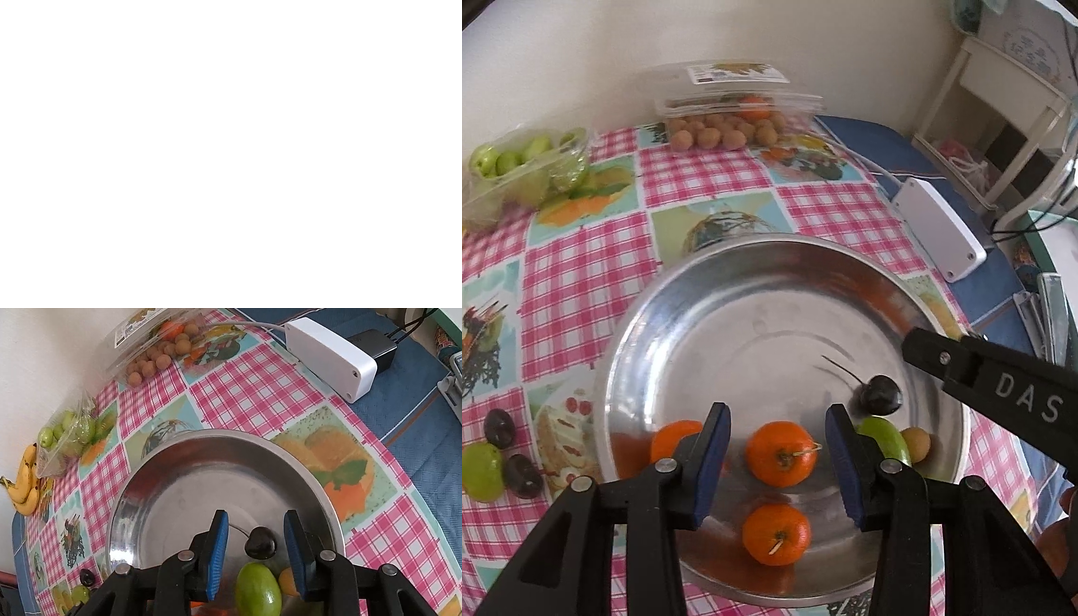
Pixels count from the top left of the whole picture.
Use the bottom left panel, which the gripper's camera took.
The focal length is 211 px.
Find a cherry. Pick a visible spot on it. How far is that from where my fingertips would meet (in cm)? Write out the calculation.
Where the fingertips would meet: at (255, 520), depth ≈ 12.9 cm
Cherry: at (260, 542), depth ≈ 15.5 cm
Forward = object depth - fingertip depth = 15.5 - 12.9 = 2.6 cm
Right of the fingertips ≈ 0.4 cm
Down from the fingertips ≈ 2.6 cm
Distance = √(forward² + right² + down²) = √(2.6² + 0.4² + 2.6²) = 3.7 cm
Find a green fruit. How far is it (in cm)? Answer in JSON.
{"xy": [258, 595], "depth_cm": 13.0}
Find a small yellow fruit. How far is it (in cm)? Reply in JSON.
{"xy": [287, 582], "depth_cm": 13.8}
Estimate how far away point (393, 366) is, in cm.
19.9
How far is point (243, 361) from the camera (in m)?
0.249
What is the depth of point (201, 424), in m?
0.231
